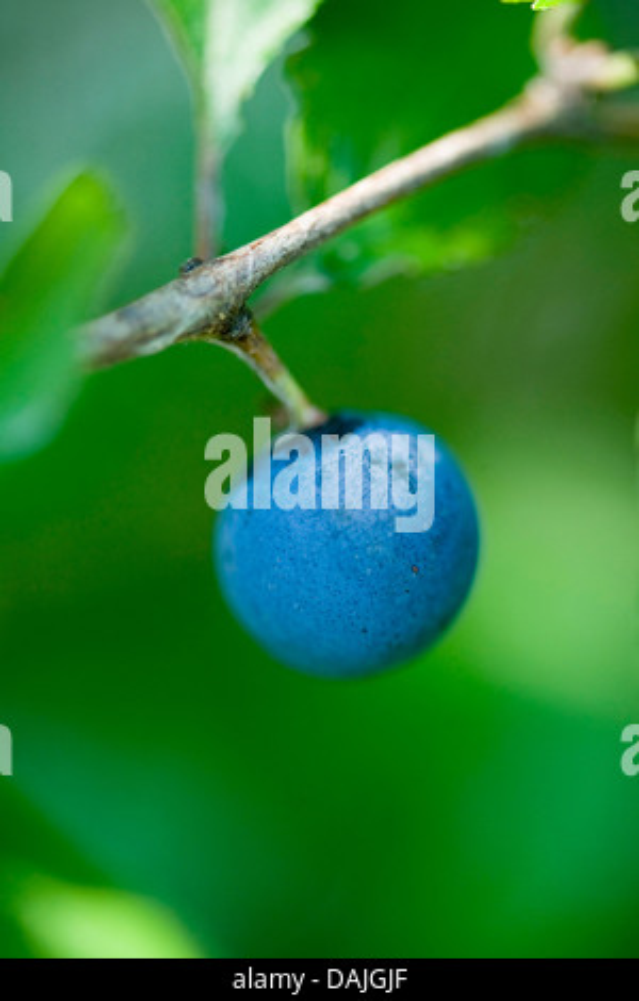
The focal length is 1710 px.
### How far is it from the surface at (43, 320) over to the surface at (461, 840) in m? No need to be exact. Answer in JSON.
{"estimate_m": 0.06}

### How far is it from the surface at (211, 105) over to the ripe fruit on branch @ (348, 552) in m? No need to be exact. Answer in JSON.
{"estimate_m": 0.02}

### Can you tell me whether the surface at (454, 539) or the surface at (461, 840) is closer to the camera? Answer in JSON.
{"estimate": "surface at (454, 539)"}

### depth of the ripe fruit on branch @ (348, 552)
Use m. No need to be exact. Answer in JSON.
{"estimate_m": 0.08}

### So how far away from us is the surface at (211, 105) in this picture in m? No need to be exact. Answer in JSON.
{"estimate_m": 0.08}

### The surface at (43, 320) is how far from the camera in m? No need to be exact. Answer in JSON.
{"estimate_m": 0.06}

